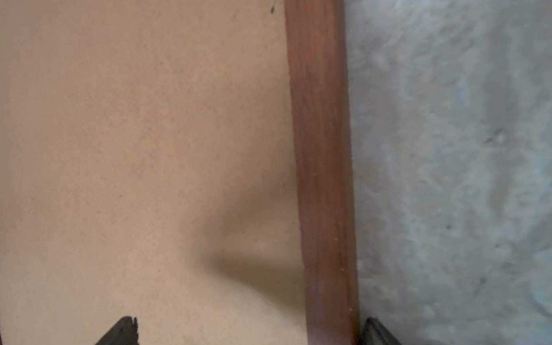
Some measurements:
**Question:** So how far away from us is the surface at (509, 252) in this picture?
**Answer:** ~81 millimetres

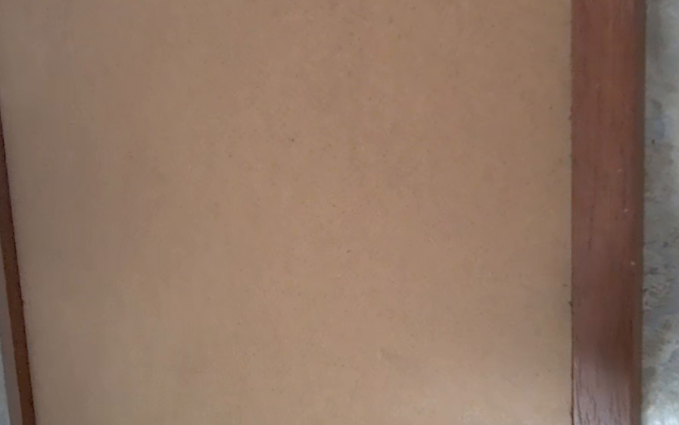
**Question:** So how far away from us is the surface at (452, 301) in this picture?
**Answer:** ~155 millimetres

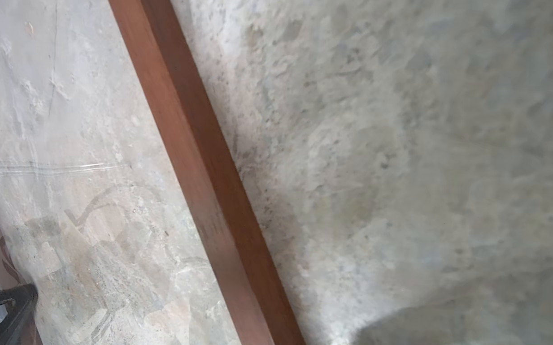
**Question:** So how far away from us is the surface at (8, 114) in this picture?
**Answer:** ~212 millimetres

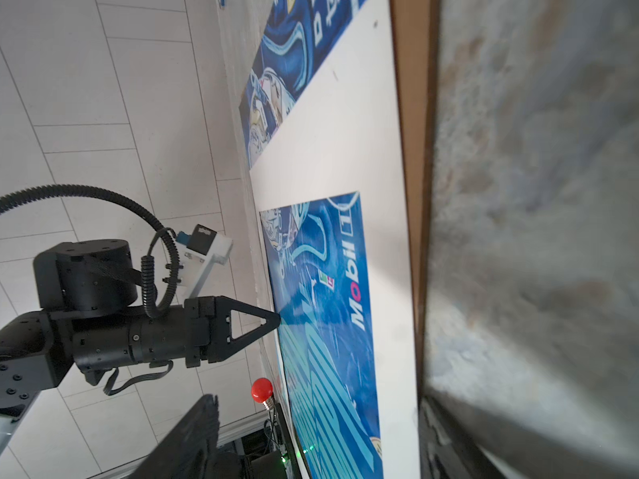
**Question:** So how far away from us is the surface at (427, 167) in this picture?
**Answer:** ~72 millimetres

